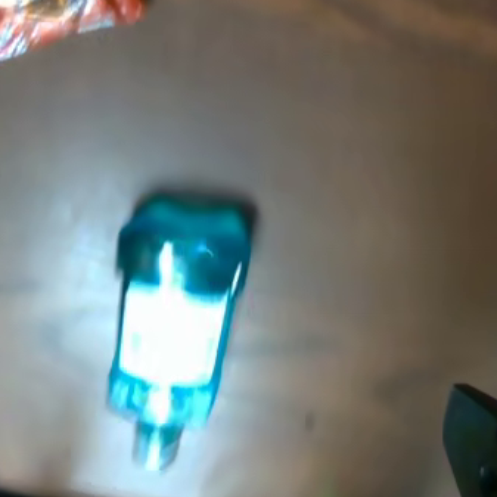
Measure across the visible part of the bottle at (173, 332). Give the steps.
Physical size ≈ 6.6 cm
Edge pixels: (120, 329), (227, 336)
Size in the image = sqrt((227 - 120)^2 + (336 - 329)^2) = 107 px
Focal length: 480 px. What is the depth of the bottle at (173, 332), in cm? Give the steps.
Distance = focal length * physical size / size in the image = 480 * 6.6 / 107 = 29.6 cm
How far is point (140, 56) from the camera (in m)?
0.255
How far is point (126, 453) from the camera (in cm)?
37.0
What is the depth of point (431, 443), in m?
0.347
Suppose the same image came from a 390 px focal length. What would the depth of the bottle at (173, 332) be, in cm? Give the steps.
Distance = focal length * physical size / size in the image = 390 * 6.6 / 107 = 24.1 cm
